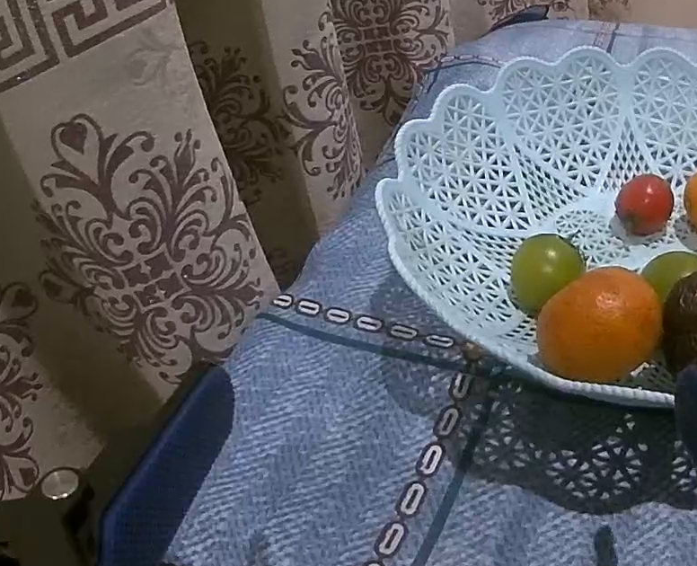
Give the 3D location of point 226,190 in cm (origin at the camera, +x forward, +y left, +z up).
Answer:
(24.3, 5.5, 4.0)

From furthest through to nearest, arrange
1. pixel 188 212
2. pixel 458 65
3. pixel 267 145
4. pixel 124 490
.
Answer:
pixel 458 65, pixel 267 145, pixel 188 212, pixel 124 490

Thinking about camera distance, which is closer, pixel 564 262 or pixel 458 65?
pixel 564 262

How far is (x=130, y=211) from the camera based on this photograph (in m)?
0.205

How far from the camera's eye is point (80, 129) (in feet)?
0.597

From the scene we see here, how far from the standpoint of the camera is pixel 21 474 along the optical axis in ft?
0.798

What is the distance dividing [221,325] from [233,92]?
15.9 centimetres

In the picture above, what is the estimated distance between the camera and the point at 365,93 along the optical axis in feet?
1.440

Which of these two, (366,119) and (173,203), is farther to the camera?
(366,119)

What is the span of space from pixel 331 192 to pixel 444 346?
0.141m

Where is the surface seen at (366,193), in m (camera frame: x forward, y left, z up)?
(0.303, -0.010, 0.049)

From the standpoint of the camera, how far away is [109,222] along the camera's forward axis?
0.671 ft

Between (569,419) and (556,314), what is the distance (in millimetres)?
49

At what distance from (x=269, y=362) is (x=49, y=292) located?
0.118 metres

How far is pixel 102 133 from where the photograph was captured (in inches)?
7.34

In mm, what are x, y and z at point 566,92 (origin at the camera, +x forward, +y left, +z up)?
(261, -113, 99)

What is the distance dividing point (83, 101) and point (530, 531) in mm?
207

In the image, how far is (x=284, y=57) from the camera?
0.886 feet

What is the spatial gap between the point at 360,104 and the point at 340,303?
25.5cm

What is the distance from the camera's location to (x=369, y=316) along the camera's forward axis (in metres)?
0.233

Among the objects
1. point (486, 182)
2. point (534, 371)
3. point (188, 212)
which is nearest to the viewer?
point (534, 371)

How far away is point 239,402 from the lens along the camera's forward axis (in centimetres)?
21.6
